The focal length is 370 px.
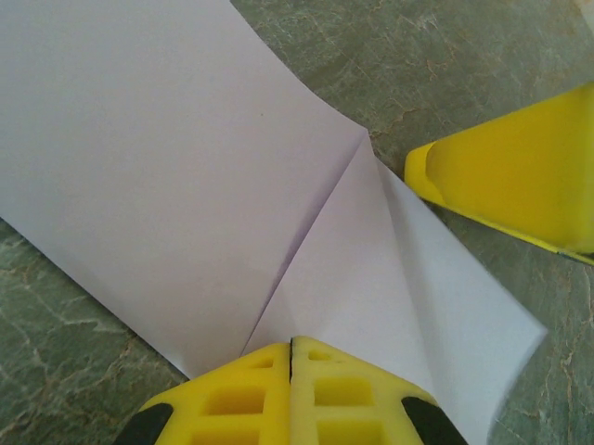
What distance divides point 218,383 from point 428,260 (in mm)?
98

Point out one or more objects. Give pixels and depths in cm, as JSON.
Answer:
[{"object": "sheet", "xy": [186, 167], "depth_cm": 10.0}]

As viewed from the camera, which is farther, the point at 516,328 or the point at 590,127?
the point at 516,328

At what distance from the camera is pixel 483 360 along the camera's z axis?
0.142 metres

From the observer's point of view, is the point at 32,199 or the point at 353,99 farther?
the point at 353,99

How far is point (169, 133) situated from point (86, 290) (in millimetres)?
46

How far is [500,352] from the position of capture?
150mm

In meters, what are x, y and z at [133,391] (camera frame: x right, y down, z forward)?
(-0.034, 0.036, 0.078)

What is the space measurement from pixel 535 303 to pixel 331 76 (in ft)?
0.474

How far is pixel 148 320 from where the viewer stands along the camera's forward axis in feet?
0.276

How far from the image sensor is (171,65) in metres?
0.107

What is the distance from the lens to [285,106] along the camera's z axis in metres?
0.127

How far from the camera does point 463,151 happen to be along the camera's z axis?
88 mm

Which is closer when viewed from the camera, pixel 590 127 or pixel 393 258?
pixel 590 127

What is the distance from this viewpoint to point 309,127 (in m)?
0.130

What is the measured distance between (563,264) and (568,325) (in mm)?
36

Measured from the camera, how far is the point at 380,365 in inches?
4.46

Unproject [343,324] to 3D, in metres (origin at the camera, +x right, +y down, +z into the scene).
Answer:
(0.016, 0.030, 0.110)
